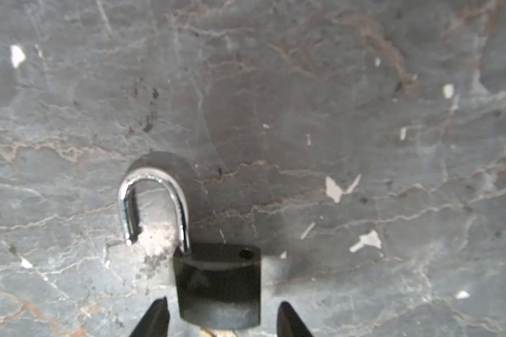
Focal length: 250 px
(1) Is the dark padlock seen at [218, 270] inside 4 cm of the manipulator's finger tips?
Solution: Yes.
